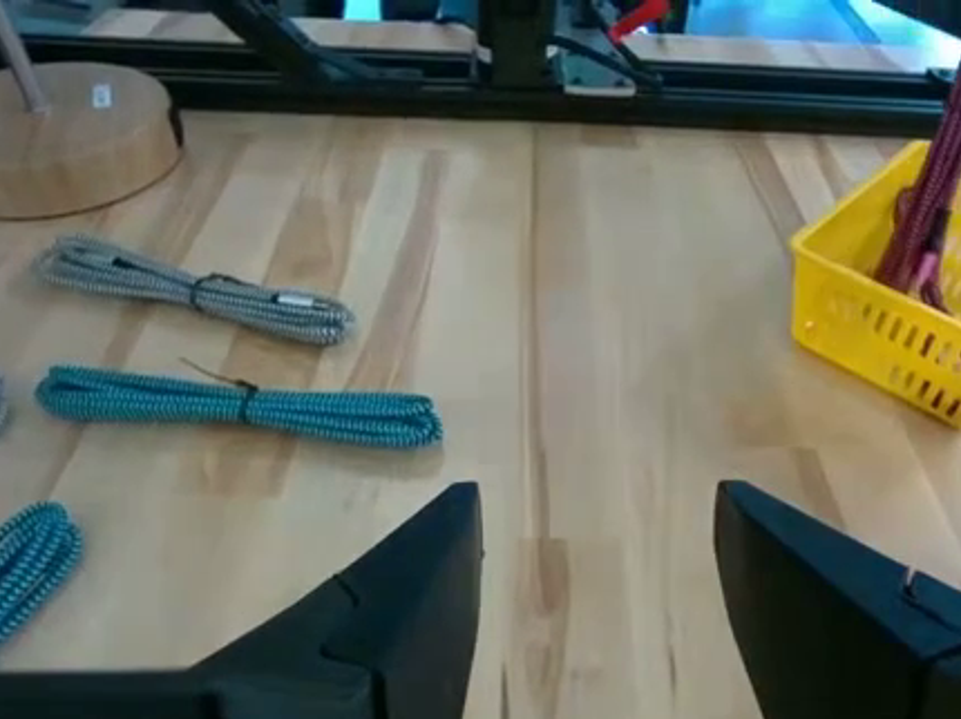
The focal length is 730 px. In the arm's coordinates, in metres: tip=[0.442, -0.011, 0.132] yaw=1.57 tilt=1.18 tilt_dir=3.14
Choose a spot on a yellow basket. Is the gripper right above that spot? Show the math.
Yellow basket: at (904, 360)
Where the gripper would land: below the picture
Offset right in the picture ≈ 0.147 m
Offset up in the picture ≈ 0.175 m
Picture right, in the arm's axes = (cos(yaw), sin(yaw)) = (cos(1.57), sin(1.57)) = (0.001, 1.000)
Picture up, in the arm's axes = (-sin(yaw), cos(yaw)) = (-1.000, 0.001)
Move = offset right × picture right + offset up × picture up = 0.147 × (0.001, 1.000) + 0.175 × (-1.000, 0.001) = (-0.175, 0.147) m
New position = tip + move = (0.442, -0.011) + (-0.175, 0.147) = (0.267, 0.136) m
Distance to move = √((-0.175)² + 0.147²) = 0.229 m
Lined up (within 0.02 m)? 0.229 ≥ 0.02, so no
